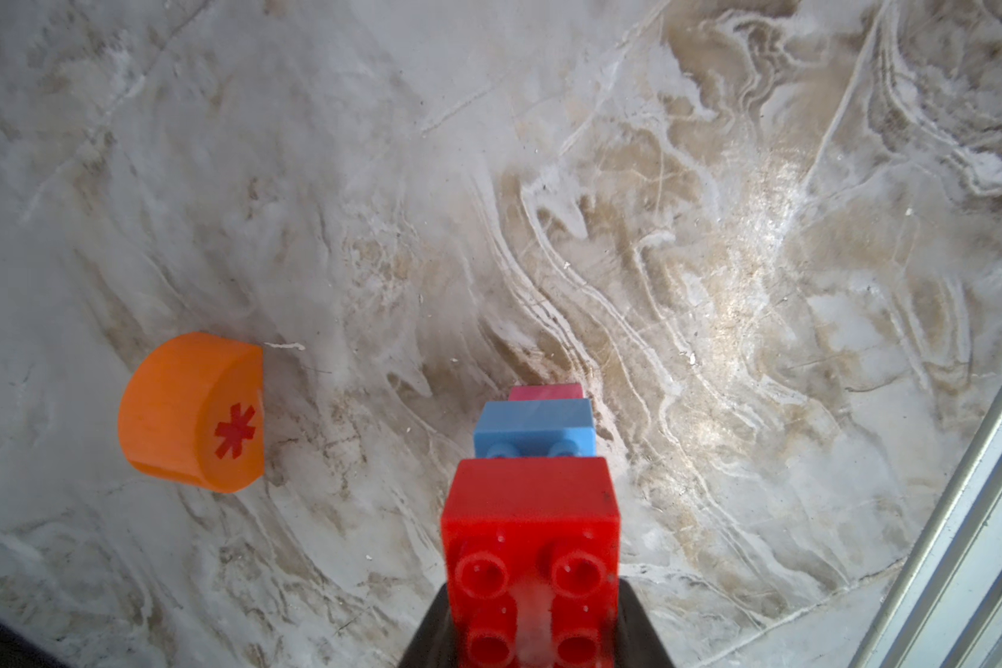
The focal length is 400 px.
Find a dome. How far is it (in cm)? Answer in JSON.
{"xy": [181, 410], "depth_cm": 15.6}
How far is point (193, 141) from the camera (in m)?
0.159
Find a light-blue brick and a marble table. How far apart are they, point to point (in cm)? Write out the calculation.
Light-blue brick: at (531, 429), depth ~ 10.1 cm
Marble table: at (746, 248), depth ~ 15.9 cm
Difference across the image ~ 10.3 cm
Depth difference = 15.9 - 10.1 = 5.8 cm
Total distance = sqrt(difference across the image**2 + depth difference**2) = sqrt(10.3**2 + 5.8**2) = 11.8 cm
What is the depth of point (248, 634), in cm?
23.7
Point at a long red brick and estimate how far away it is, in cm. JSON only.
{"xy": [530, 516], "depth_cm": 7.0}
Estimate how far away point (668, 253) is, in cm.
16.1
